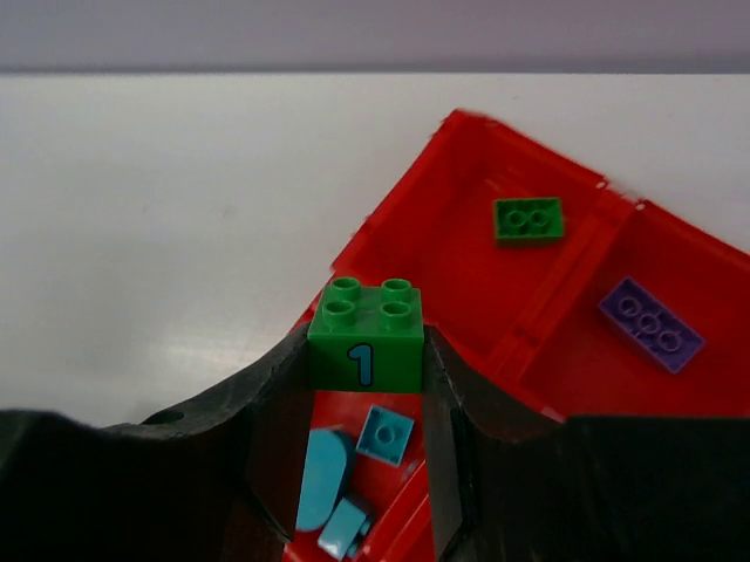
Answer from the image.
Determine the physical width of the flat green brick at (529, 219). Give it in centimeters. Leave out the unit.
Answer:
3
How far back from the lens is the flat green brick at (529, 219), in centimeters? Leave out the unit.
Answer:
34
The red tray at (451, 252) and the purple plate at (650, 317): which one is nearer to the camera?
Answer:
purple plate
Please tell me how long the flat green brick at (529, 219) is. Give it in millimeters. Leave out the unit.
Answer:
49
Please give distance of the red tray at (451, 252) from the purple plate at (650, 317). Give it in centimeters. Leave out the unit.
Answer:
14
